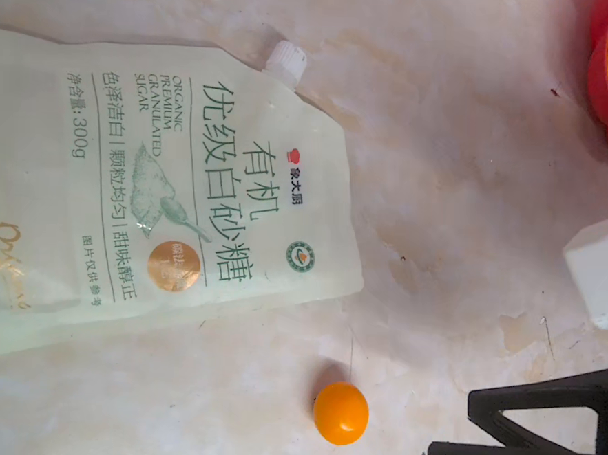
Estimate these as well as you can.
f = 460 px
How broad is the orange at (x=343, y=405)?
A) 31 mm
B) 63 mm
A)

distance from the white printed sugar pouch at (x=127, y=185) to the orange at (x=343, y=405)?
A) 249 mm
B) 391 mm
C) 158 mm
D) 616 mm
C)

